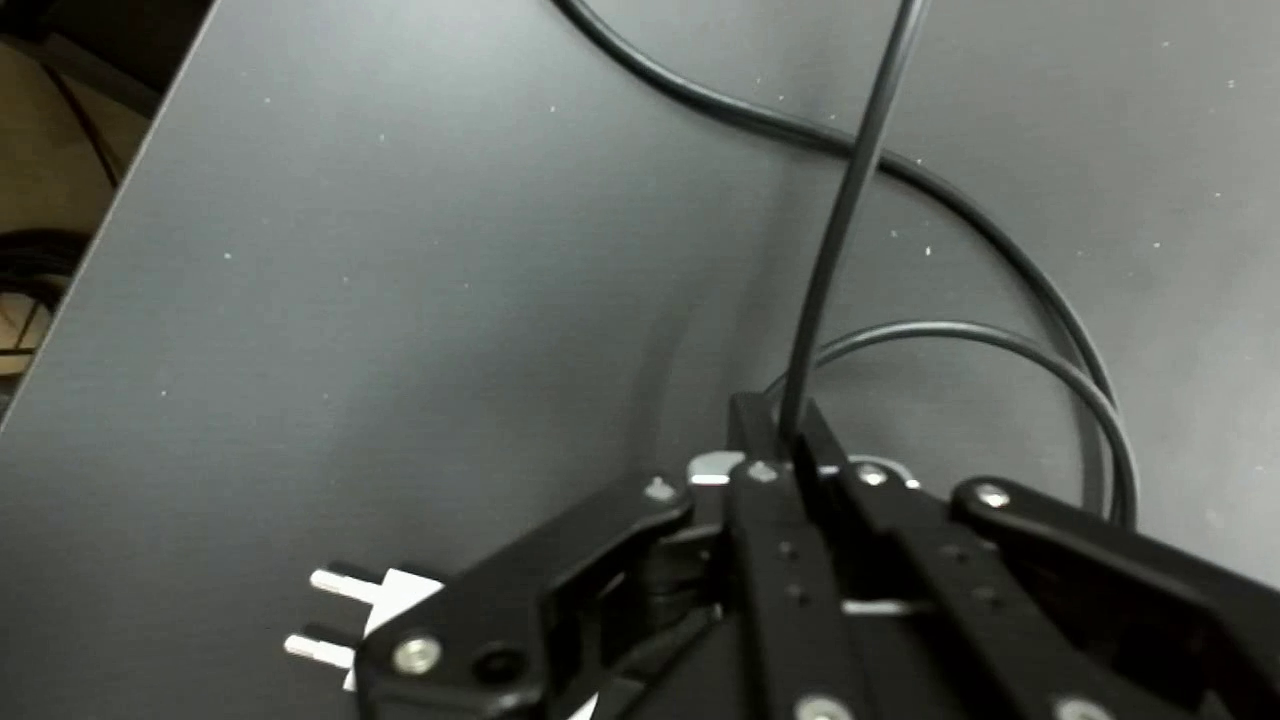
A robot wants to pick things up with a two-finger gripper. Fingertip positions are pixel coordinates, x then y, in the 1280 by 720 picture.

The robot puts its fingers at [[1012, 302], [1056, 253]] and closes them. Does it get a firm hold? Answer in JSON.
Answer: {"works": true}

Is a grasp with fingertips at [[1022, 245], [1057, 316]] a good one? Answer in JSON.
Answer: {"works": false, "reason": "slips"}

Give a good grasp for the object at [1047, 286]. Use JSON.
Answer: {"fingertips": [[996, 335], [1087, 239]]}

